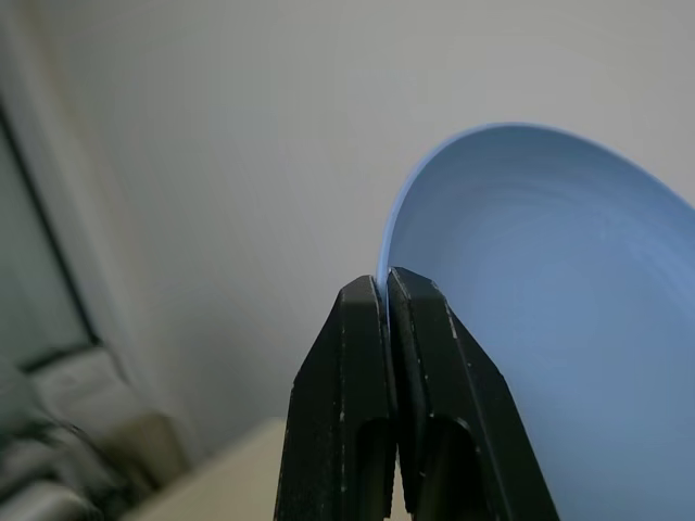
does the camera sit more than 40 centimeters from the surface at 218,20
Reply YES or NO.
YES.
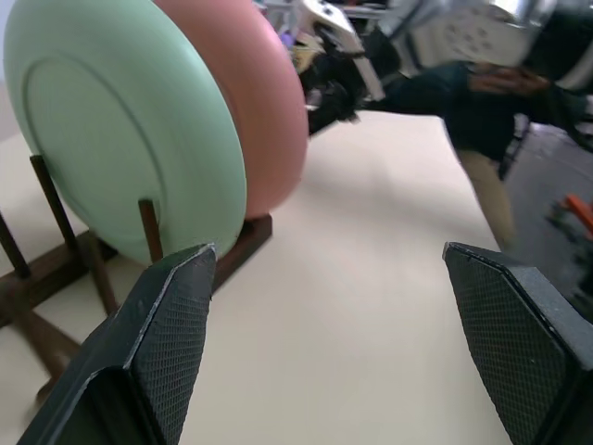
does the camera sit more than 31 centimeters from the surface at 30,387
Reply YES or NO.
NO.
